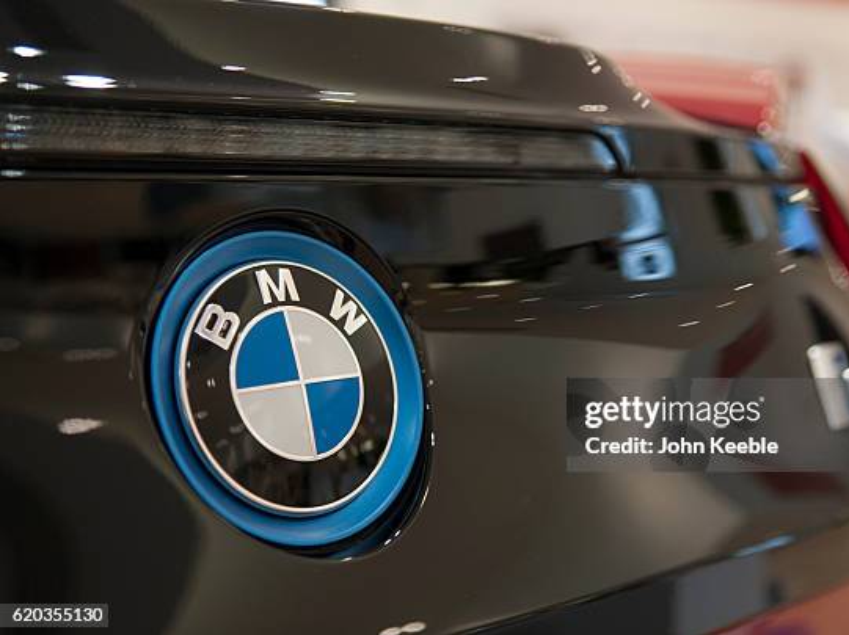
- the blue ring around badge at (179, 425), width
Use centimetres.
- Around 10.4 centimetres, I'd say.
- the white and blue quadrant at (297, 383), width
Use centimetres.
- Around 4.8 centimetres, I'd say.
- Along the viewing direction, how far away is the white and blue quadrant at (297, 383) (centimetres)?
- Its depth is about 49.6 centimetres.
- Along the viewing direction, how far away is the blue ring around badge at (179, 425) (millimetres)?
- Roughly 483 millimetres from the viewpoint.
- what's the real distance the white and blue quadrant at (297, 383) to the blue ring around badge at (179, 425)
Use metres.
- About 0.040 metres.
